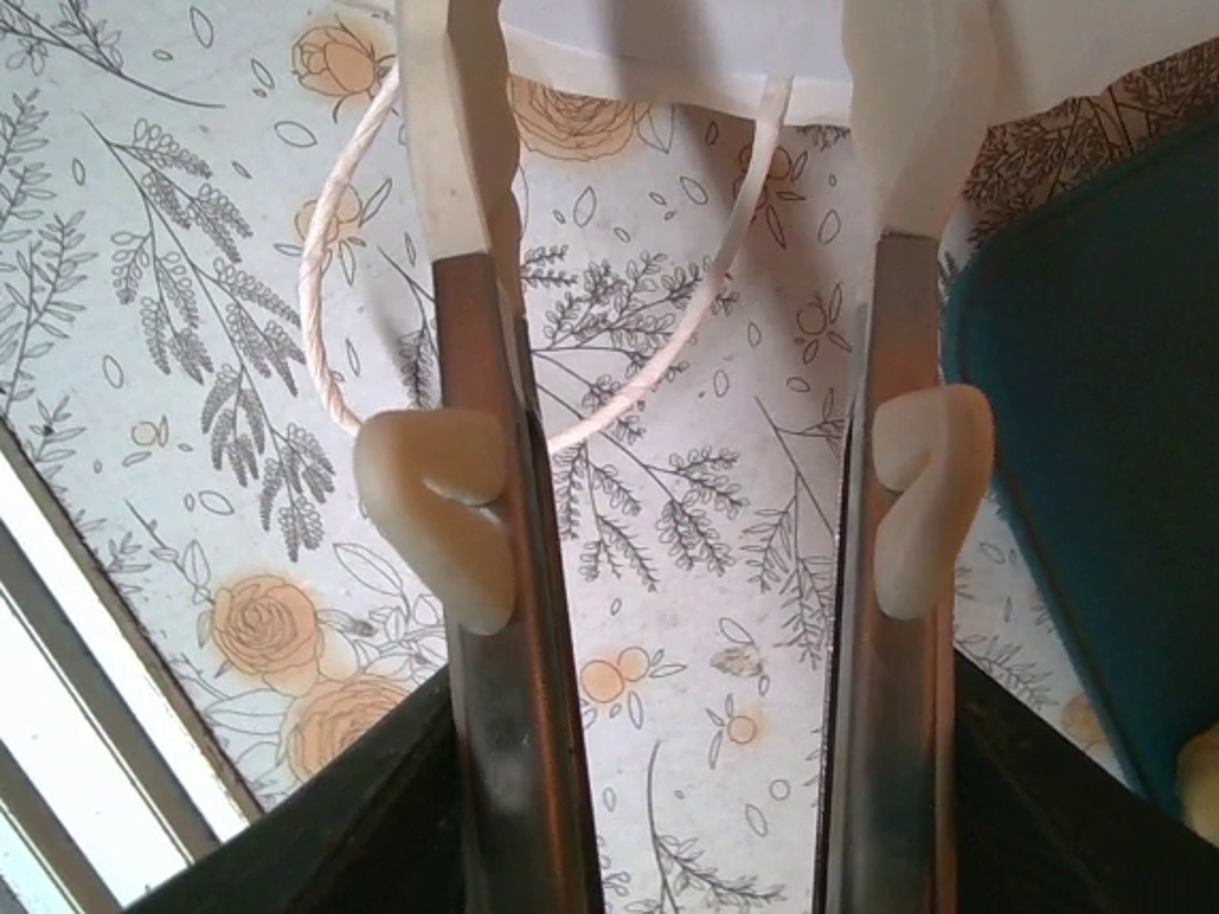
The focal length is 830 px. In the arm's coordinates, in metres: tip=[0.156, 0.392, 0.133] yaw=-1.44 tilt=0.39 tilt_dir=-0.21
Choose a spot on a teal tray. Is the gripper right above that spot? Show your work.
Teal tray: pixel (1158, 333)
Going straight down, the gripper lands at: (633, 486)
Error right in the image ≈ 0.144 m
Error up in the image ≈ 0.039 m
Image right, in the arm's axes = (cos(yaw), sin(yaw)) = (cos(-1.44), sin(-1.44)) = (0.130, -0.991)
Image up, in the arm's axes = (-sin(yaw), cos(yaw)) = (0.991, 0.130)
Move = error right × image right + error up × image up = 0.144 × (0.130, -0.991) + 0.039 × (0.991, 0.130) = (0.057, -0.138) m
Goal = tip + move = (0.156, 0.392) + (0.057, -0.138) = (0.213, 0.254) m
Length of the move = √(0.057² + (-0.138)²) = 0.149 m
Lined up (within 0.02 m)? 0.149 ≥ 0.02, so no
